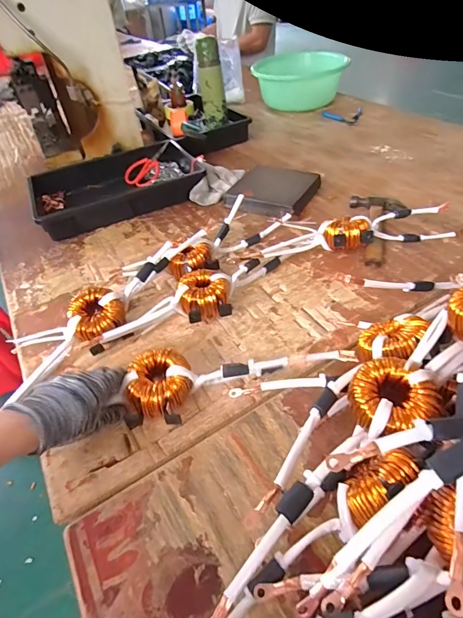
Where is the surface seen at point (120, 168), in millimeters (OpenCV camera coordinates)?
(-281, -353, 909)

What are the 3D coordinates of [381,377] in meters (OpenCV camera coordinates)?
(0.150, 0.069, 0.361)

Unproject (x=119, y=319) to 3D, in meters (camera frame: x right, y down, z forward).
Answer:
(-0.164, 0.016, 0.528)

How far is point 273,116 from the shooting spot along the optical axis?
116.8 centimetres

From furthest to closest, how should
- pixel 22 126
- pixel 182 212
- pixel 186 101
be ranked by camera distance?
1. pixel 22 126
2. pixel 186 101
3. pixel 182 212

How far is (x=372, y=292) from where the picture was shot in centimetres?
56.9

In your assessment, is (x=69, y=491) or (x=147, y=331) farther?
(x=147, y=331)

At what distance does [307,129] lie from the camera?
41.74 inches

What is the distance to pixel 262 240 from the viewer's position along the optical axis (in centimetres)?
67.7

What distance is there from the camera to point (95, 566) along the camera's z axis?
0.338 meters

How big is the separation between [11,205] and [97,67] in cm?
38.0

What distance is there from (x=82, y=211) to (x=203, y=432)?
52.2 cm

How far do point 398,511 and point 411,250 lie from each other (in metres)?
0.512

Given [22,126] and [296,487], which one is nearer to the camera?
[296,487]

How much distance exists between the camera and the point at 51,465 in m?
0.412

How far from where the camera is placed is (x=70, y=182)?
87.3 centimetres

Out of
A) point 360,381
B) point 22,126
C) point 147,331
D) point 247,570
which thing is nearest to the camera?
point 247,570

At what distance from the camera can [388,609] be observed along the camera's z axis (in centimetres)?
23.4

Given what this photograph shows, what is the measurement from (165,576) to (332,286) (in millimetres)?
438

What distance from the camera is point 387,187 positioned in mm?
801

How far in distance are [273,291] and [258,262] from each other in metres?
0.053

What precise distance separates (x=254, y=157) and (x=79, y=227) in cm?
48.6

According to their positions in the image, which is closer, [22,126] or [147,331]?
[147,331]
